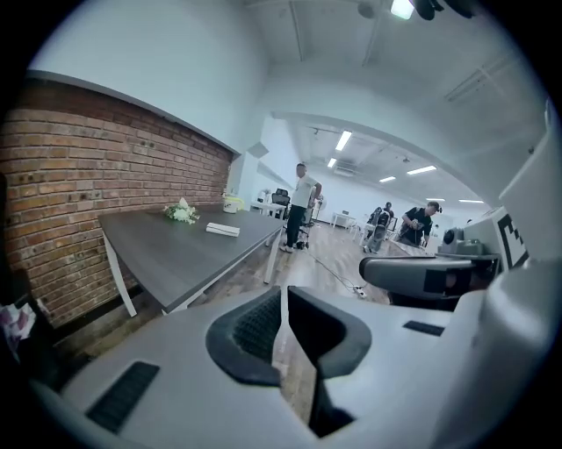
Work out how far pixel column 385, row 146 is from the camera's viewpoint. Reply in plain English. The camera sees pixel column 385, row 146 at a depth of 3.05 m.
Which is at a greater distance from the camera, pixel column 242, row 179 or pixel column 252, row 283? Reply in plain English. Between pixel column 242, row 179 and pixel column 252, row 283, the greater distance from the camera belongs to pixel column 242, row 179.
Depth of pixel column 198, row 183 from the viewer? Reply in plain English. Along the camera's viewing axis, pixel column 198, row 183 is 1.21 m out.
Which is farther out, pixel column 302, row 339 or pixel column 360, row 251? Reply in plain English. Of pixel column 302, row 339 and pixel column 360, row 251, the one farther from the camera is pixel column 360, row 251.
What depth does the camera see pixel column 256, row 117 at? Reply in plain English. The distance between the lens and pixel column 256, row 117 is 1.44 m.
